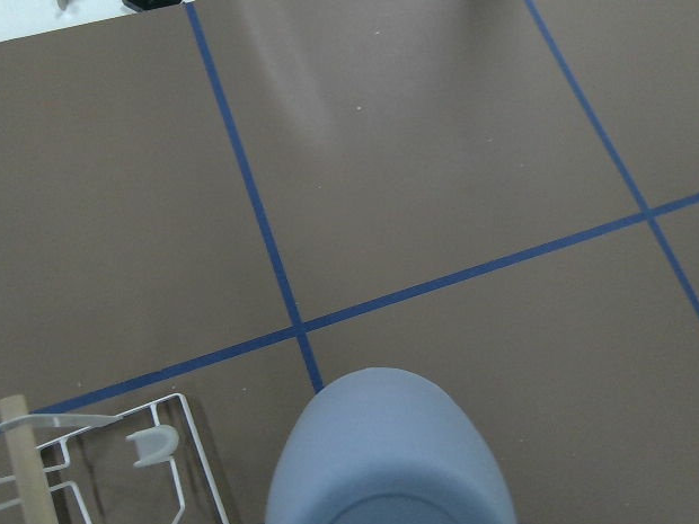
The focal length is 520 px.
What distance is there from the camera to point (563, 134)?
0.593m

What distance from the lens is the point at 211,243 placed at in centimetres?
52.1

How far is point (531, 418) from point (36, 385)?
1.501 feet

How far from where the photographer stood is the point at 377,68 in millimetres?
597

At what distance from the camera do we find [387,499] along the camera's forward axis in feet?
0.401

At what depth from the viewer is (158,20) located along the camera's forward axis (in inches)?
23.23

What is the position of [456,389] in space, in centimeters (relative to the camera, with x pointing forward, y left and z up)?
(50.0, -10.2, -12.2)

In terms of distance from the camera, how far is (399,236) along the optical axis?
1.773 ft

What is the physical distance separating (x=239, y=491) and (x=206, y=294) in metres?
0.182

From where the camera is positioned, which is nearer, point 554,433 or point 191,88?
point 554,433

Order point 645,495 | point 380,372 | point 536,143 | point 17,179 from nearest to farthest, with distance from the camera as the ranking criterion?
1. point 380,372
2. point 645,495
3. point 17,179
4. point 536,143

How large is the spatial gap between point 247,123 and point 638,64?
18.59 inches

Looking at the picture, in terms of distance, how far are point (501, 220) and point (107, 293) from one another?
402 millimetres

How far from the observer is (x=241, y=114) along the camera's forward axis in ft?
1.853

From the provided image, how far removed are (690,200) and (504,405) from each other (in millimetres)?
321

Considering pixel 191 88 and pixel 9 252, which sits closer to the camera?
pixel 9 252

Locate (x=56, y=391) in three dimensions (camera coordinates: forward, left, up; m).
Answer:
(0.470, 0.263, -0.117)

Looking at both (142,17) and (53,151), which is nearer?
(53,151)

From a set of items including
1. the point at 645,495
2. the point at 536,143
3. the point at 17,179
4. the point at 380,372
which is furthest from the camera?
the point at 536,143

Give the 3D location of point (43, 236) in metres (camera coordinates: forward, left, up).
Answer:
(0.509, 0.298, 0.025)

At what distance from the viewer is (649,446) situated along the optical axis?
19.68 inches

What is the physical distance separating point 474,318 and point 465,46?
32.4cm

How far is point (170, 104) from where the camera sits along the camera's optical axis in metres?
0.561
